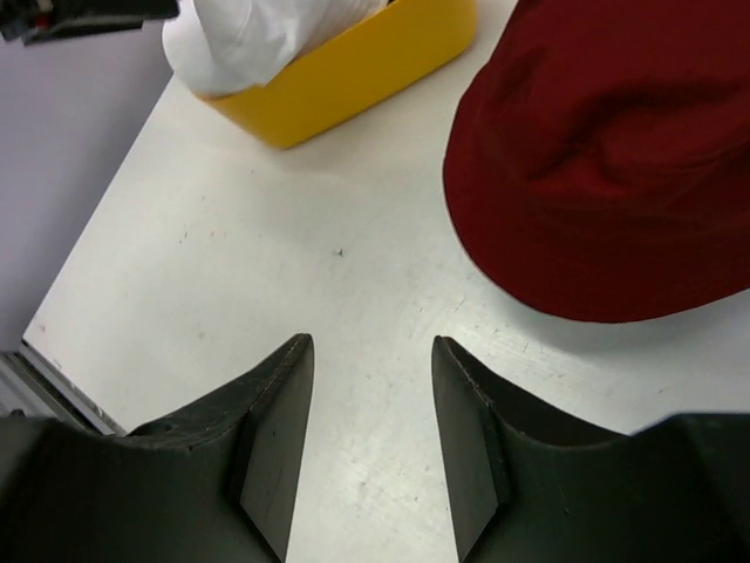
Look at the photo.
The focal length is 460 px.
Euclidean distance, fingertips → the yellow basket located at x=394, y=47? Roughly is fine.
38 cm
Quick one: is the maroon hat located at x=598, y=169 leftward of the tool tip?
no
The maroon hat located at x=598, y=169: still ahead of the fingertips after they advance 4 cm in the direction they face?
yes
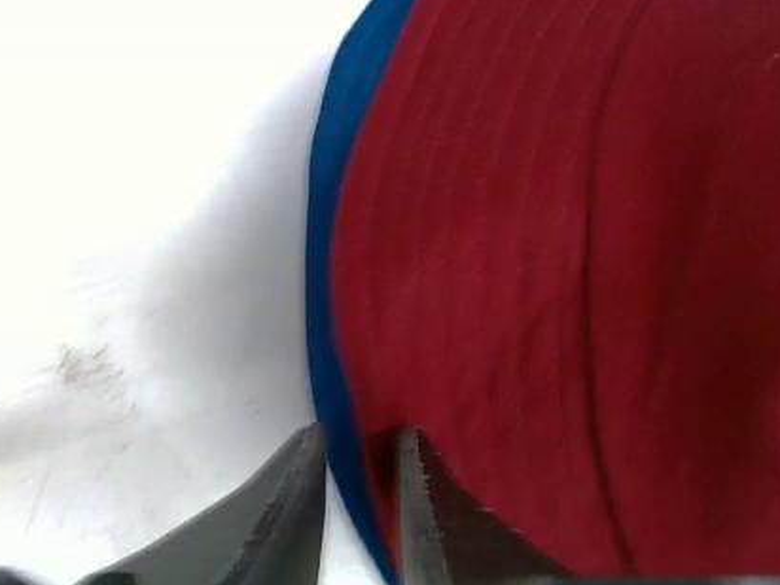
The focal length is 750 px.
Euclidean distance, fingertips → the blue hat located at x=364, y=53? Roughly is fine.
9 cm
